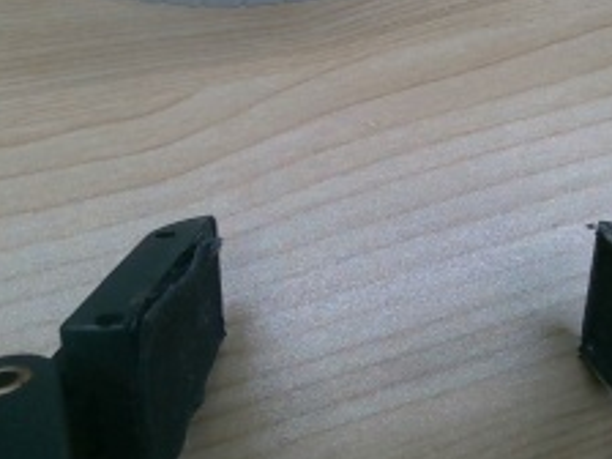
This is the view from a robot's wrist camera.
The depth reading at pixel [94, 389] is 6.6cm.
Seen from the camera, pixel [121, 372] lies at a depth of 6.6cm.
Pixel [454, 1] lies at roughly 14.7cm from the camera.
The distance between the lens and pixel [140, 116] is 13.3cm.
